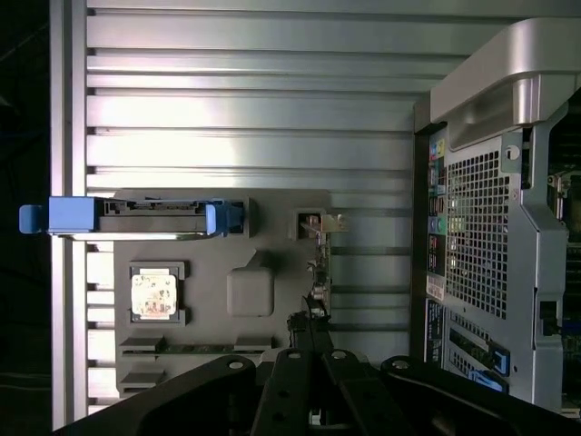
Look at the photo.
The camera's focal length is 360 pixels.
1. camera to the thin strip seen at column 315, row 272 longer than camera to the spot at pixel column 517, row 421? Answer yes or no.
yes
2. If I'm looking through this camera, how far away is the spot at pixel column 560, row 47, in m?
0.195 metres
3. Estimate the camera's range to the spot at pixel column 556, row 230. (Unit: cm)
19.8 centimetres
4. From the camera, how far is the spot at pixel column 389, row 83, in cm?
36.1 centimetres
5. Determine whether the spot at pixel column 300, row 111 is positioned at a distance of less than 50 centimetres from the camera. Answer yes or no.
yes
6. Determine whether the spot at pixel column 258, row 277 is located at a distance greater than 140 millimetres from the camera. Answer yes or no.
yes
